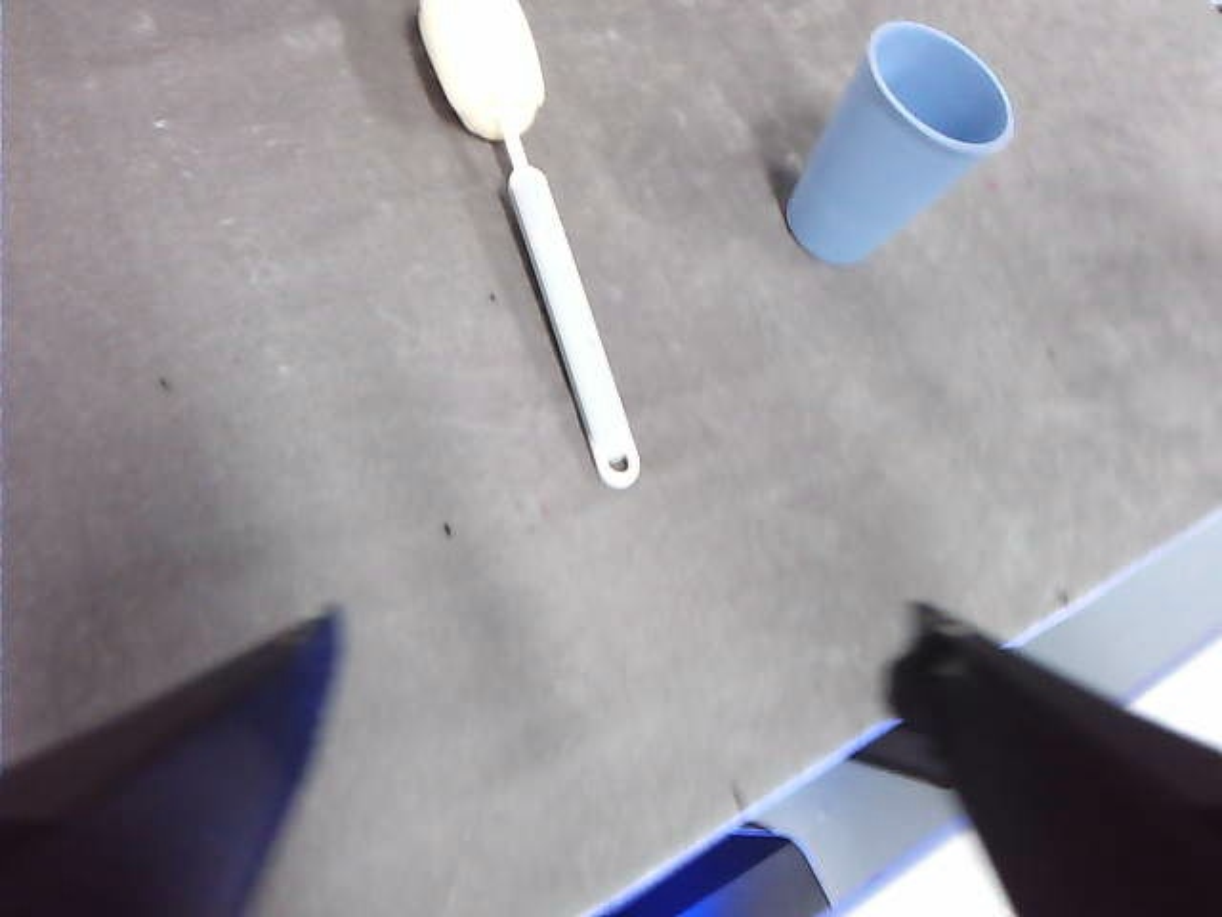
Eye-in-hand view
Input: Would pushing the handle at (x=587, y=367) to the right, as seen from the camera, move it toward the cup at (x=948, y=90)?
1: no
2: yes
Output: 2: yes
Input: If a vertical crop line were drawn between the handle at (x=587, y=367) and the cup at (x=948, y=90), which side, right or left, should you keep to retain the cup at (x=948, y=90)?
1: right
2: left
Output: 1: right
